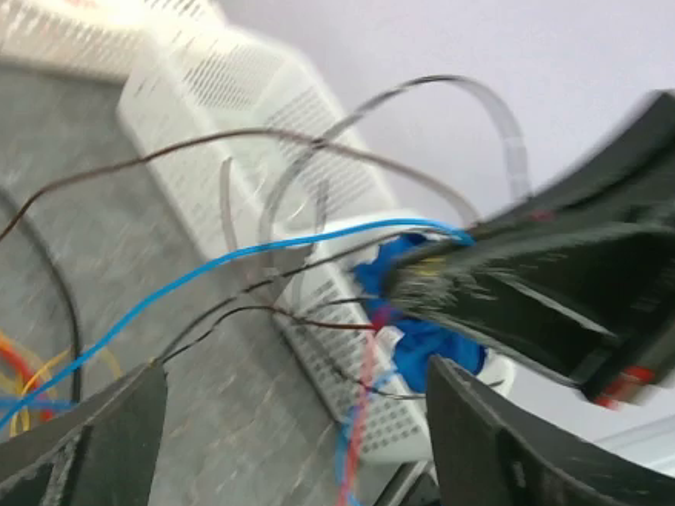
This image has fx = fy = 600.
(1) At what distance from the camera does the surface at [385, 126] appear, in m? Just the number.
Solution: 0.876
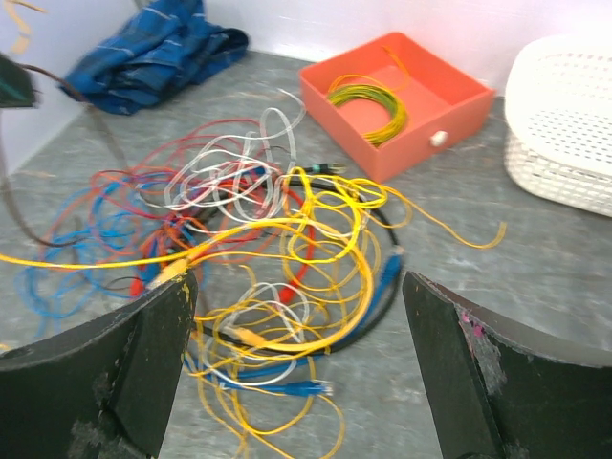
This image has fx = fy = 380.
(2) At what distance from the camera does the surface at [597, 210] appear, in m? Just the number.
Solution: 0.414
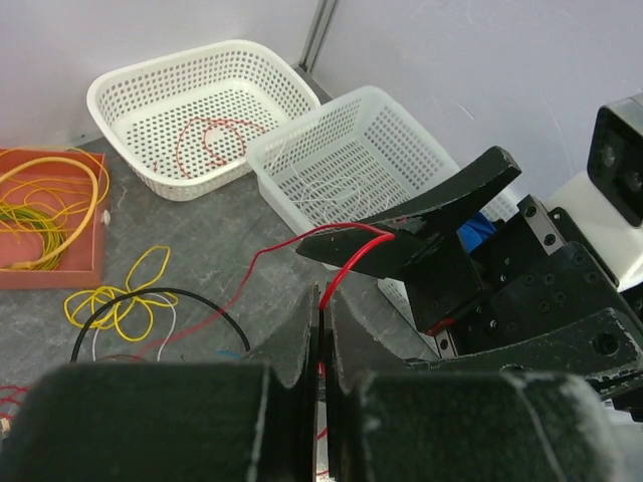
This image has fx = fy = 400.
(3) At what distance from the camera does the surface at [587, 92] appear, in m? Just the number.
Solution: 0.592
